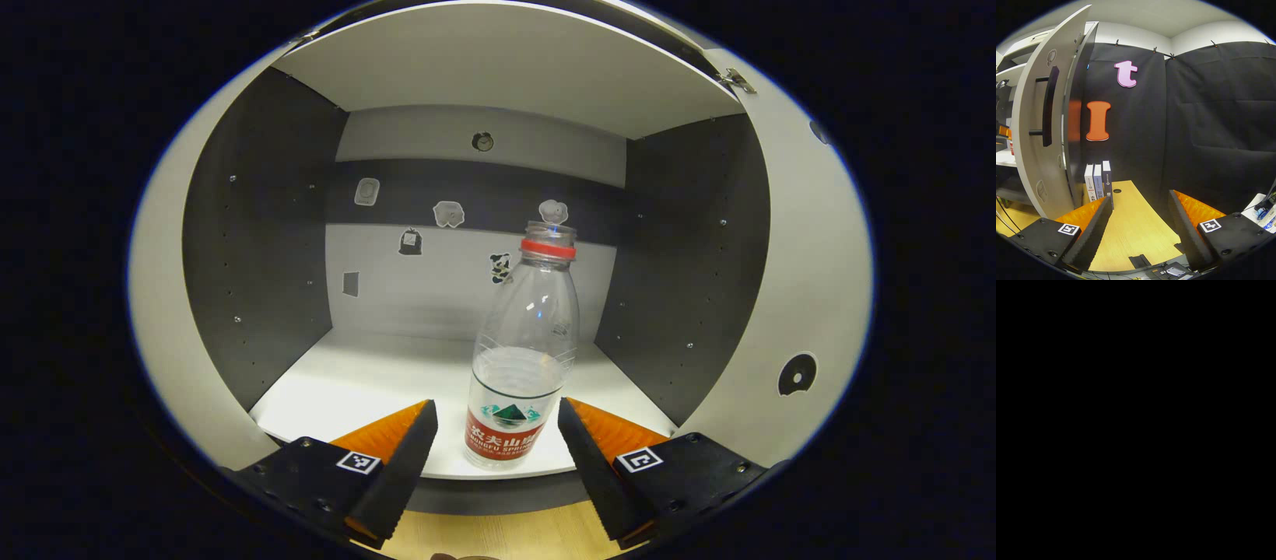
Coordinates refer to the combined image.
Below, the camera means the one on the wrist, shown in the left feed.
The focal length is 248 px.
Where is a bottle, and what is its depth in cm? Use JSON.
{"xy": [522, 350], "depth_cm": 12.4}
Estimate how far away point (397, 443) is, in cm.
8.5
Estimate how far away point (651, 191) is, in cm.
29.6
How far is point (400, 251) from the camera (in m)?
0.352
